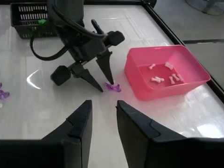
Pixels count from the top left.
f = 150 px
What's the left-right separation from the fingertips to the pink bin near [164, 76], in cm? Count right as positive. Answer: 19.2
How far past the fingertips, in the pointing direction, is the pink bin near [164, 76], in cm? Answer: 31.7
